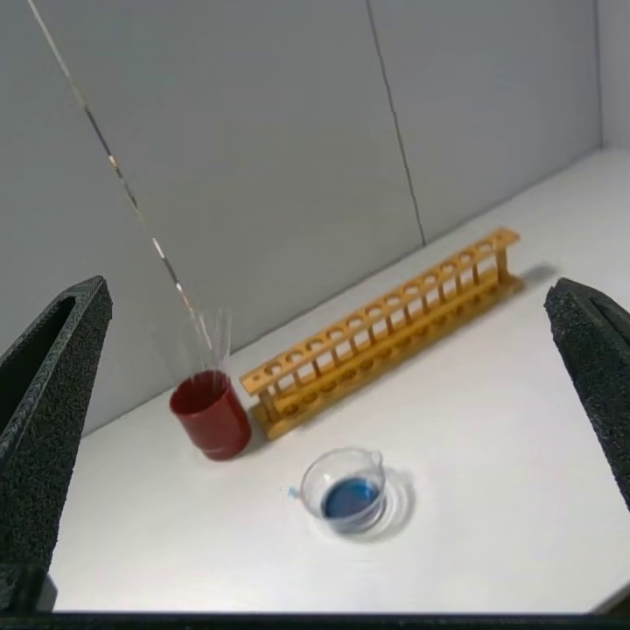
the dark red cup located at x=205, y=403 depth estimate: 72.2 cm
width (the dark red cup located at x=205, y=403): 7.3 cm
the dark red cup located at x=205, y=403 major axis length: 11.3 cm
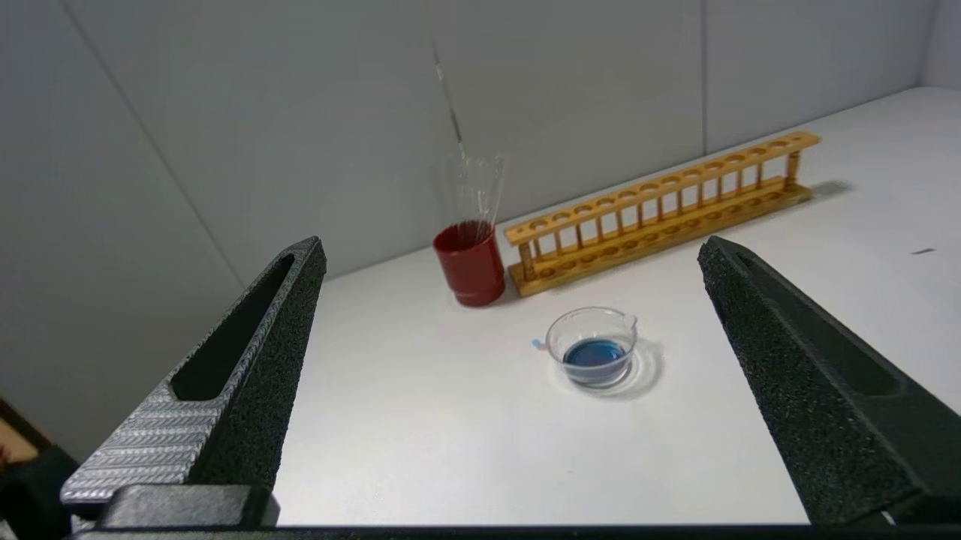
the dark red cup located at x=468, y=256 depth estimate: 58.4 cm
